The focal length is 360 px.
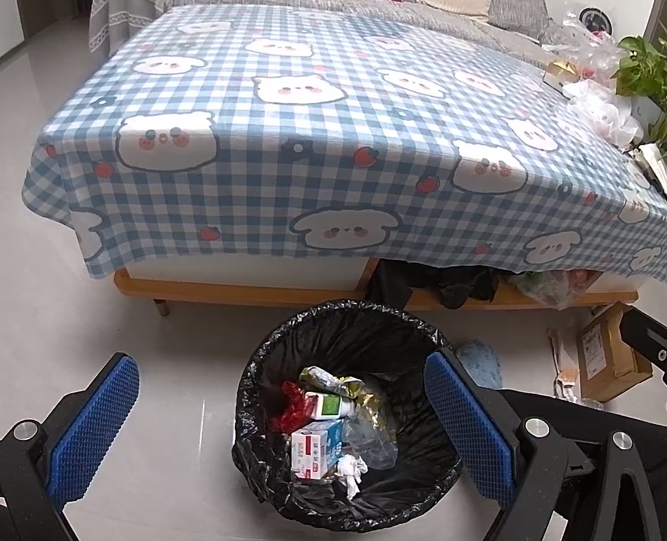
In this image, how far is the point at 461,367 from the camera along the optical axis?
100 mm

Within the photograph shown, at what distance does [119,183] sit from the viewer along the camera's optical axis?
0.318m

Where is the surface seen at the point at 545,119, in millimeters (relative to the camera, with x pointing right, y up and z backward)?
(383, 254, -505)

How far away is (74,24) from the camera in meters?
1.942

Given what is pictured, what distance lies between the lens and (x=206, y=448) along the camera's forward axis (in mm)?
538

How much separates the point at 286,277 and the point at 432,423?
0.309 m

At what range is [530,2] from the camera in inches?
55.09

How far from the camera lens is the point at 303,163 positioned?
13.12 inches

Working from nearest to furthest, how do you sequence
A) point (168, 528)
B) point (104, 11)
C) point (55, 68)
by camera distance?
1. point (168, 528)
2. point (104, 11)
3. point (55, 68)

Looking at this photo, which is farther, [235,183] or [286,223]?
[286,223]

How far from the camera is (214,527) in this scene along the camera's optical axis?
1.500ft

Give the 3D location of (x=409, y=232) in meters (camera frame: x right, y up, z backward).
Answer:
(0.095, 0.046, -0.431)

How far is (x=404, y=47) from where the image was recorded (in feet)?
1.864

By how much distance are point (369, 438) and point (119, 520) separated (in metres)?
0.456

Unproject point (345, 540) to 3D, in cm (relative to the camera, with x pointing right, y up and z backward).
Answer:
(4.0, -46.8, -48.8)

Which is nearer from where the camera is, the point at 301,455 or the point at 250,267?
the point at 301,455

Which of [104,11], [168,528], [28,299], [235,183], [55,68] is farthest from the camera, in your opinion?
[55,68]

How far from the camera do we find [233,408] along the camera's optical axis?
0.594 metres

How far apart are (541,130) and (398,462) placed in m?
0.548

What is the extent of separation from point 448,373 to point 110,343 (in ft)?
2.308

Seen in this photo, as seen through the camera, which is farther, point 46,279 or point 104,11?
point 104,11

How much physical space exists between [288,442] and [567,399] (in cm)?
71.1

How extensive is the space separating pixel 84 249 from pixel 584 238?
0.722m
